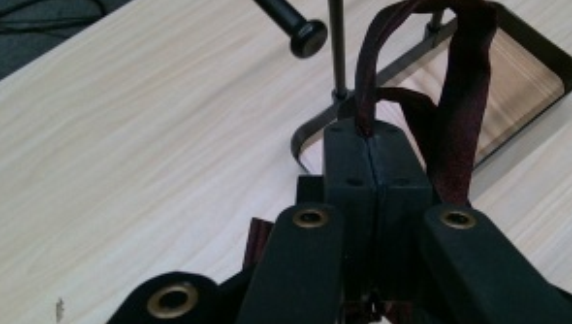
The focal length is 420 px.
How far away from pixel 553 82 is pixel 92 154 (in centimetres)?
36.8

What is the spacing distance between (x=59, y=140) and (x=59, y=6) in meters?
1.210

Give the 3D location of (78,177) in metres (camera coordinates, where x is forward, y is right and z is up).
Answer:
(0.352, -0.163, -0.012)

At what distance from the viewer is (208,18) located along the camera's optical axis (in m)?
0.395

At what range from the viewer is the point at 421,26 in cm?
34.9

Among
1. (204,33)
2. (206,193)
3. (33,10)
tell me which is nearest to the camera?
(206,193)

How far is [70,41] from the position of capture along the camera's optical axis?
41.3 cm

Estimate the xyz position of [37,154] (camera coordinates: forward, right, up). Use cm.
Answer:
(36.8, -20.2, 0.7)

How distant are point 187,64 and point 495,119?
259 millimetres

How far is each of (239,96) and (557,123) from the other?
25.0 centimetres

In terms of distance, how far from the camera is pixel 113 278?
313mm

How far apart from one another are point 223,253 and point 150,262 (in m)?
0.054

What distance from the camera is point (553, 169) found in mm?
282

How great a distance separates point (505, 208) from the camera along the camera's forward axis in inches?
10.97

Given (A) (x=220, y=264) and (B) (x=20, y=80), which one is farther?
(B) (x=20, y=80)

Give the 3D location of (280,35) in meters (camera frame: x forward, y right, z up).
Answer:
(0.373, -0.004, 0.111)

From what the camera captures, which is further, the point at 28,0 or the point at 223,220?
the point at 28,0

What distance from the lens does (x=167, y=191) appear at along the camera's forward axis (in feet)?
1.089

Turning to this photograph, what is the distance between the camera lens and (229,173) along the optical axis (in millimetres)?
328

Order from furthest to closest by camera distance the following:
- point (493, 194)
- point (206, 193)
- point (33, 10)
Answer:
point (33, 10), point (206, 193), point (493, 194)

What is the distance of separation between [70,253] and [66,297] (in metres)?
0.032

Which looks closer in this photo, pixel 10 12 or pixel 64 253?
pixel 64 253

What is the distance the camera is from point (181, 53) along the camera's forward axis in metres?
0.384
